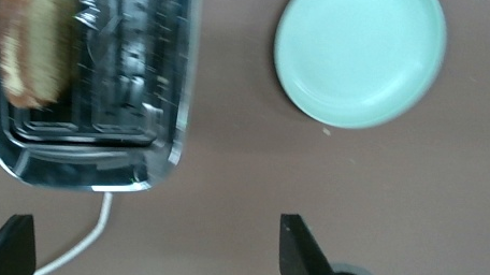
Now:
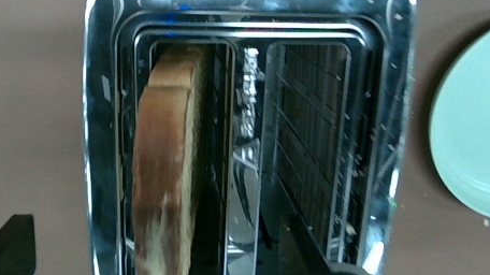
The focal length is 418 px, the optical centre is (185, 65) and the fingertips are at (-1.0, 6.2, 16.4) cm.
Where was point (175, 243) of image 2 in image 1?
[24, 53]
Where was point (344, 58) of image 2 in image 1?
out of view
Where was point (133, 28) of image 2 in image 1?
out of view
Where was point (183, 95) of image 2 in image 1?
out of view
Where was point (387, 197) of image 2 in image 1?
[186, 55]
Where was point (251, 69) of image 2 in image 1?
out of view
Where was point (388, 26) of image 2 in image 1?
out of view
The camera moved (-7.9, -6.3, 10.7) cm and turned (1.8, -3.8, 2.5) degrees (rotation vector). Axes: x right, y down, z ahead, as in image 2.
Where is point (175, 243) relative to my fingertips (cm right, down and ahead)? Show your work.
In image 1: (24, 53)
Lens distortion: small
Corrected for the turn = (24, 53) rotated by (-1.8, 3.8, -2.5) degrees = (55, 73)
Parallax in y = 73 - 243 = -170 px
Pixels from centre = 73 - 65 = 8 px
Depth = (focal length * move down - pixels from centre * move ahead) / parallax = (418 * (-6.3) - 8 * 10.7) / (-170) = (-2633.4 - 85.6) / (-170) = -2719 / (-170) = 16.0 cm
Right of the camera = (x - centre x) * depth / focal length = (175 - 185) * 16.0 / 418 = -0.4 cm
Down from the camera = (y - centre y) * depth / focal length = (243 - 65) * 16.0 / 418 = 6.8 cm
From the fingertips = (right, down, depth) - fingertips = (-0.4, 6.8, 16.0) - (-1.0, 6.2, 16.4) = (0.6, 0.6, -0.4) cm
If I closed now, would that point be between the fingertips? yes
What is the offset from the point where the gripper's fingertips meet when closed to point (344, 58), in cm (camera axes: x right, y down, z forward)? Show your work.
In image 1: out of view, so can't triangulate
Depth: about 19.0 cm
Right of the camera = (x - centre x) * depth / focal length = (344 - 185) * 19.0 / 418 = 7.2 cm
Down from the camera = (y - centre y) * depth / focal length = (58 - 65) * 19.0 / 418 = -0.3 cm
From the fingertips = (right, down, depth) - fingertips = (7.2, -0.3, 19.0) - (-1.0, 6.2, 16.4) = (8.2, -6.5, 2.6) cm
If I closed now, would that point be between the fingertips? no
